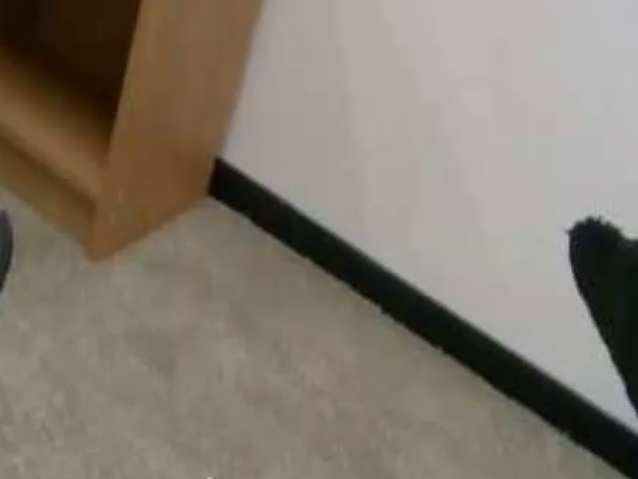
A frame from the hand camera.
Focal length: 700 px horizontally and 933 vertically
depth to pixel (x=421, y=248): 1.044 m
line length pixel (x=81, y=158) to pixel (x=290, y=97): 0.337 m
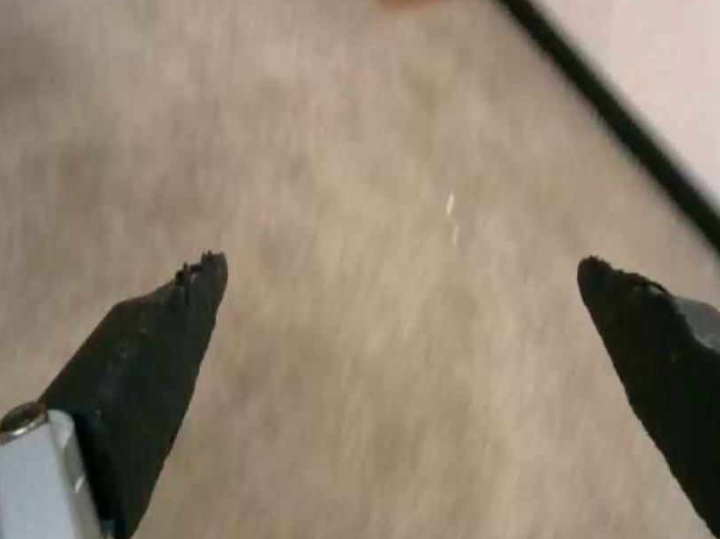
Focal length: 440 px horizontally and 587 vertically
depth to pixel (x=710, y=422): 0.079 m
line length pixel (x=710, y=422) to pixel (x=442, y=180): 0.457 m
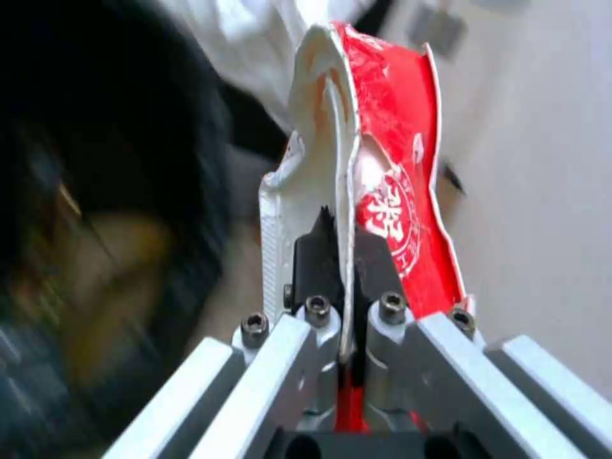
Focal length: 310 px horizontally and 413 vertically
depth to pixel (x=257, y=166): 1.042 m
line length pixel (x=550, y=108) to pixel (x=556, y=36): 0.136 m
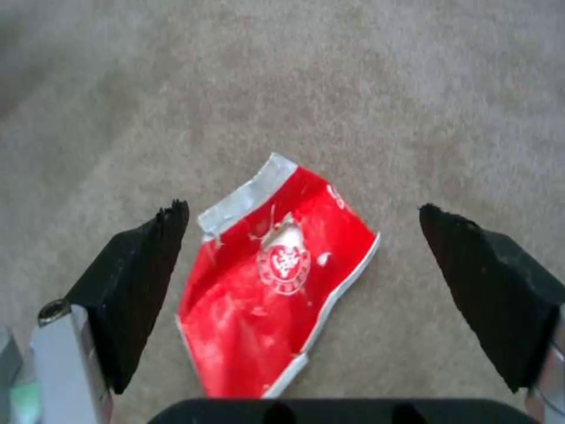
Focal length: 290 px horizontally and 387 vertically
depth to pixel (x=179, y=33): 0.423 m
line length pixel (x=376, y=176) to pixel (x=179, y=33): 0.329 m
